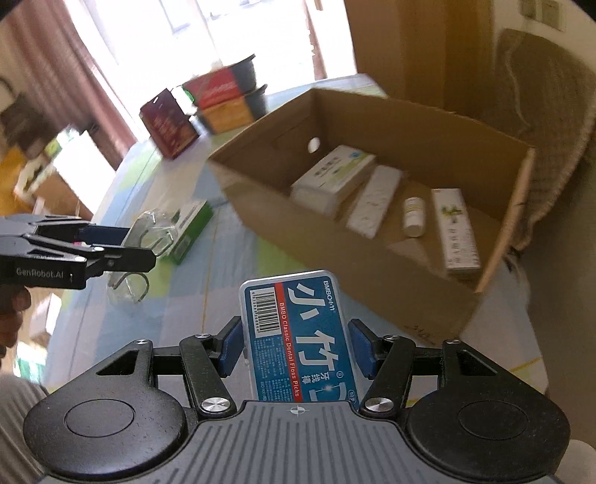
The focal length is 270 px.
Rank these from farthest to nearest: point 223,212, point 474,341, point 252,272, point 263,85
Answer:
point 263,85, point 223,212, point 252,272, point 474,341

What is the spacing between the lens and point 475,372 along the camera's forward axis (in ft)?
0.232

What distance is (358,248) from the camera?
0.207 meters

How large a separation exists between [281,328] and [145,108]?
2.047 ft

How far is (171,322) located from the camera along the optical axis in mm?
350

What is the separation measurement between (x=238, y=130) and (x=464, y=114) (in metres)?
0.778

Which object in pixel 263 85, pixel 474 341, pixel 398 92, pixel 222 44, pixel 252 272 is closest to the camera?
pixel 474 341

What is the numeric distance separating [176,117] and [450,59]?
2.686 feet

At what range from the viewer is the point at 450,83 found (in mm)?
665

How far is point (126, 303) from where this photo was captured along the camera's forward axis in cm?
39.3

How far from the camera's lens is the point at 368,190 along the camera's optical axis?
0.364 m

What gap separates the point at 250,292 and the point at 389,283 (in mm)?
128

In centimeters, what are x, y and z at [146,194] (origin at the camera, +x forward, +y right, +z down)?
(56.4, -33.8, -14.7)

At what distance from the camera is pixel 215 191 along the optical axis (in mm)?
488

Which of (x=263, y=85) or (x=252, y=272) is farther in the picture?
(x=263, y=85)

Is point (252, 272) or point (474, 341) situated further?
point (252, 272)

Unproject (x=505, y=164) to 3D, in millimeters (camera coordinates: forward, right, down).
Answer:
(238, 242, -109)

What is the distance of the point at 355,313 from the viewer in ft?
0.962

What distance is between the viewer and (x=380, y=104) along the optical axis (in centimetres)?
31.5

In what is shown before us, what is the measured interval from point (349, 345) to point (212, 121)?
625 mm

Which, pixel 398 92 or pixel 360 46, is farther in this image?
pixel 398 92

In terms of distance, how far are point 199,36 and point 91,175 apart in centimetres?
103.5

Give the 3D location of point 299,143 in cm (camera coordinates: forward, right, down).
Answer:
(40.2, 0.9, -17.7)
